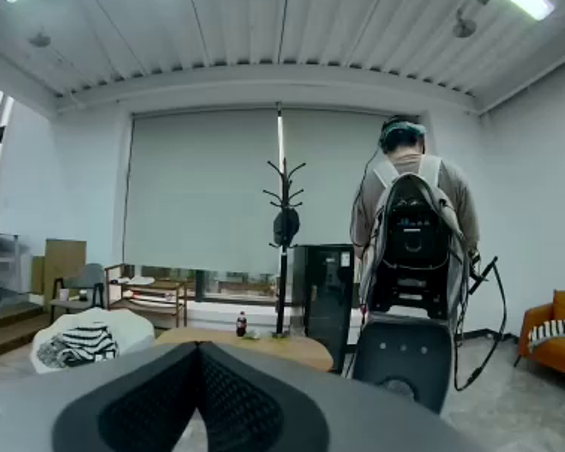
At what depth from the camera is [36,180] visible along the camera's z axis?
159.3 cm

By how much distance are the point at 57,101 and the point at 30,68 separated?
25.28 inches

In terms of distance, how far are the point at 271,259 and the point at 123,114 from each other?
2.189 metres

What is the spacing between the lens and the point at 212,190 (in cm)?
211.1

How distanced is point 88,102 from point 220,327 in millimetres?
2781

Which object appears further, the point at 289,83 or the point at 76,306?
the point at 289,83

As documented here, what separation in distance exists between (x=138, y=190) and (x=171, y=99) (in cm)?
104.2

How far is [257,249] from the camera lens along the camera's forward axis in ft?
7.070

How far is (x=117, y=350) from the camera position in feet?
3.514

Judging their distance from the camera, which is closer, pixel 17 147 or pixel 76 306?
pixel 76 306

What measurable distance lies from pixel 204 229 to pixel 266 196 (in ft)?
2.252

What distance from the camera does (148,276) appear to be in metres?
2.063

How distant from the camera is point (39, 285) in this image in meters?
1.490

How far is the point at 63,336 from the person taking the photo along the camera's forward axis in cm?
86.9

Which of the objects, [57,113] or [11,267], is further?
[57,113]

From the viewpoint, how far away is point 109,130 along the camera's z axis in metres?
1.800

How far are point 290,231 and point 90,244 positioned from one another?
6.399ft

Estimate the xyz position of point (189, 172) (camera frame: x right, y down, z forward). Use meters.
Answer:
(-0.903, -0.544, 2.080)

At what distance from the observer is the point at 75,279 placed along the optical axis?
142.7 centimetres

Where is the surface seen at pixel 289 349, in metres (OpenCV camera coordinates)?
(0.068, 0.676, 1.194)

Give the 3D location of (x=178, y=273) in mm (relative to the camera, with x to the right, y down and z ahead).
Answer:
(-1042, 494, 2113)
